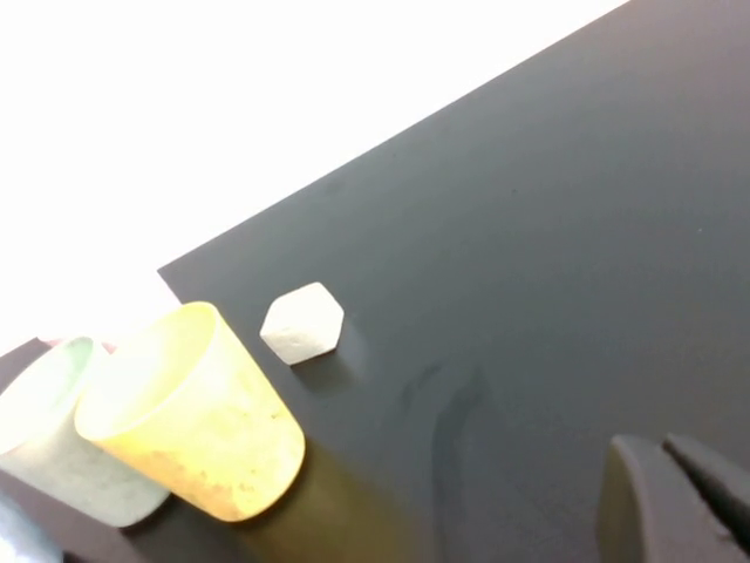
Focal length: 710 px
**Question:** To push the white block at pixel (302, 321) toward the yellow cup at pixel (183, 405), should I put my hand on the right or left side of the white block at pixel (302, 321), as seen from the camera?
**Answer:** Right

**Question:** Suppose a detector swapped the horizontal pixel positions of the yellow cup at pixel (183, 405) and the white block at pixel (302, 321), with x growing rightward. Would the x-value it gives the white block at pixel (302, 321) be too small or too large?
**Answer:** Too small

